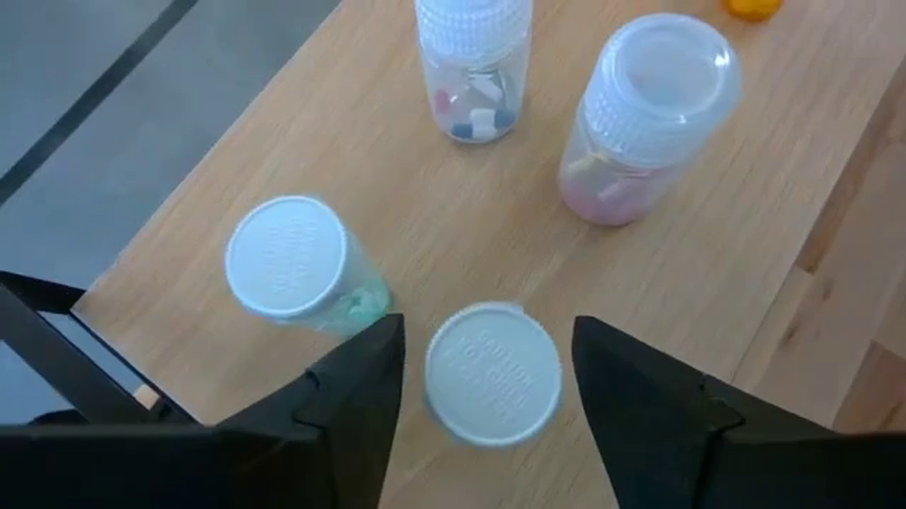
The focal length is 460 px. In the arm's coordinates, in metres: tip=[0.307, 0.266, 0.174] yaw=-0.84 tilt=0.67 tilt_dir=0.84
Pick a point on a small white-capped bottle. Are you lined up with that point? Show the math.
Small white-capped bottle: pixel (473, 30)
Going straight down, the gripper lands at: (498, 338)
Error right in the image ≈ -0.005 m
Error up in the image ≈ 0.077 m
Image right, in the arm's axes = (cos(yaw), sin(yaw)) = (cos(-0.84), sin(-0.84)) = (0.667, -0.745)
Image up, in the arm's axes = (-sin(yaw), cos(yaw)) = (0.745, 0.667)
Move = error right × image right + error up × image up = -0.005 × (0.667, -0.745) + 0.077 × (0.745, 0.667) = (0.054, 0.055) m
New position = tip + move = (0.307, 0.266) + (0.054, 0.055) = (0.361, 0.321) m
Distance to move = √(0.054² + 0.055²) = 0.077 m
Lined up (within 0.02 m)? 0.077 ≥ 0.02, so no
